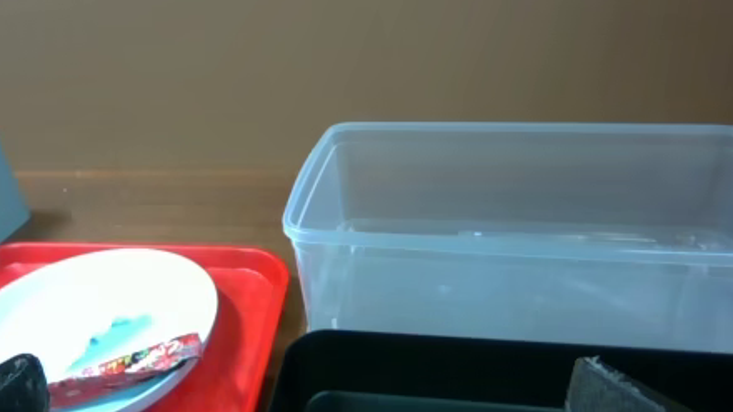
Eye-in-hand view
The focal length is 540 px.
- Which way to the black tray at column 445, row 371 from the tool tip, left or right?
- right
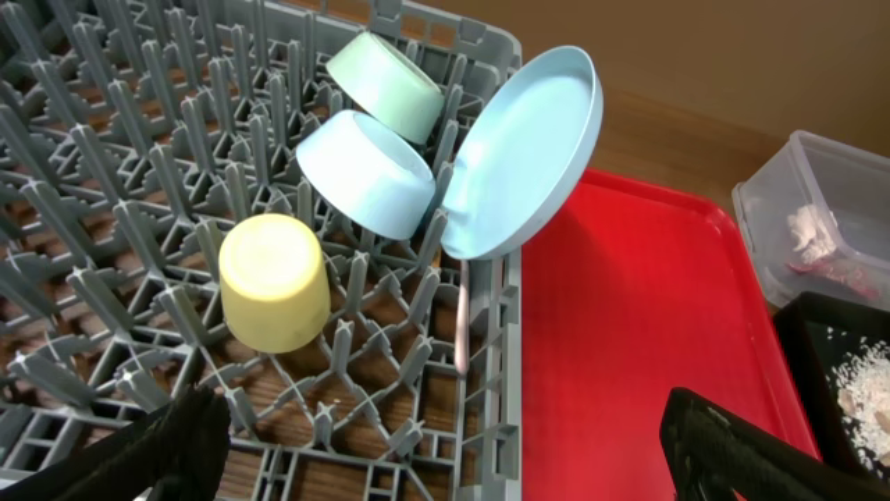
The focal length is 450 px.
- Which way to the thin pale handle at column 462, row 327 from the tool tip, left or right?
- right
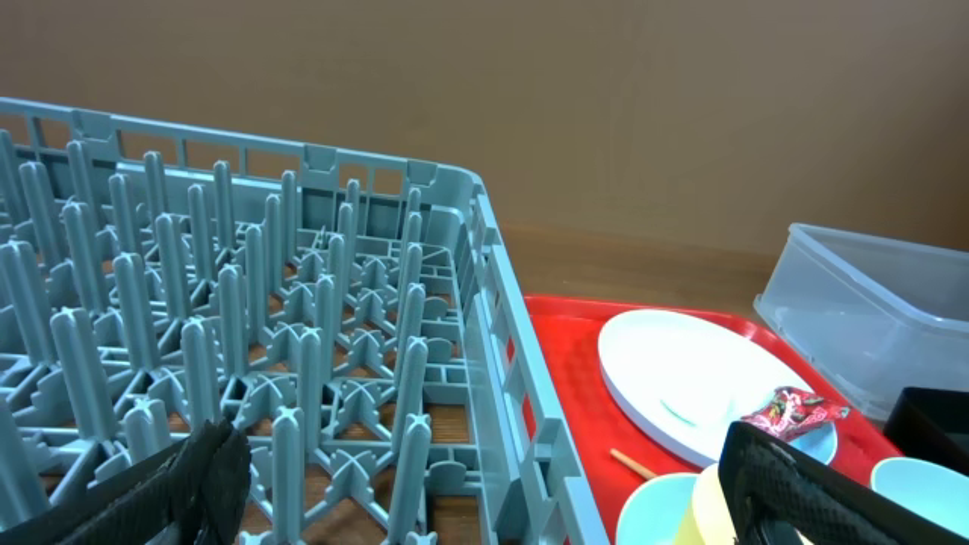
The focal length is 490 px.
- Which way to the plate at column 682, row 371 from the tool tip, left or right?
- right
